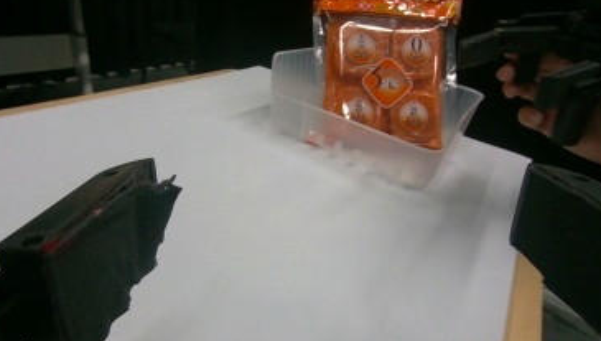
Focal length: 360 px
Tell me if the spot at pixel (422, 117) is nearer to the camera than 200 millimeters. no
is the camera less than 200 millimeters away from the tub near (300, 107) no
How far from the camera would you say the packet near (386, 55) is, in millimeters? 423 millimeters
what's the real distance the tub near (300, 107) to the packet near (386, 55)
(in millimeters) 120 millimeters
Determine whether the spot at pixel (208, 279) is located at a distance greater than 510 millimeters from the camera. no
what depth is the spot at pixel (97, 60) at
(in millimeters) 2244 millimeters
